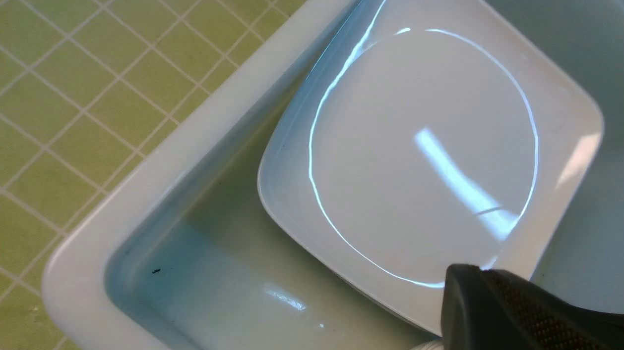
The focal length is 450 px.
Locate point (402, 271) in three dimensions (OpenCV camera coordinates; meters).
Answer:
(0.073, 0.079, 0.363)

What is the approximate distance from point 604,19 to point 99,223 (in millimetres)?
469

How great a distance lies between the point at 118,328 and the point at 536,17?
1.544 feet

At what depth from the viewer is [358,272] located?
1.124ft

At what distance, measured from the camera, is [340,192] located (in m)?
0.361

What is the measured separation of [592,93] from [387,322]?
33.9cm

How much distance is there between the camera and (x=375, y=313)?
38.3 centimetres

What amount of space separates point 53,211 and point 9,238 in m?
0.033

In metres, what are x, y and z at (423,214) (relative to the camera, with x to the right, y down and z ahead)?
(0.097, 0.035, 0.390)

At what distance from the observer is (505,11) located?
47.6 centimetres

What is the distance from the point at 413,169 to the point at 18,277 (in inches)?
12.44

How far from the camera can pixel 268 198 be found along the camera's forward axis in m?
0.328

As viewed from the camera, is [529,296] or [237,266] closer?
[529,296]

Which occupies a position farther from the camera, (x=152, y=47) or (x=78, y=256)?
(x=152, y=47)

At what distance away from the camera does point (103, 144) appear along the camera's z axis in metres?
0.360

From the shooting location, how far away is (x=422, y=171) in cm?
40.1

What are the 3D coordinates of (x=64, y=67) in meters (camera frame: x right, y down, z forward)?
(-0.198, -0.087, 0.363)

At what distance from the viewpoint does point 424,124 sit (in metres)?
0.415

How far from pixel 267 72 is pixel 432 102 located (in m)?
0.215

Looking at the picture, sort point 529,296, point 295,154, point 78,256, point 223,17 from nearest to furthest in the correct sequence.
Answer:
1. point 529,296
2. point 78,256
3. point 295,154
4. point 223,17

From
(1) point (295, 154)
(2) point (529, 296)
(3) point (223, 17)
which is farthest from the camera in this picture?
(3) point (223, 17)

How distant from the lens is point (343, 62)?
0.383m

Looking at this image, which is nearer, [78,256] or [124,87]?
[78,256]
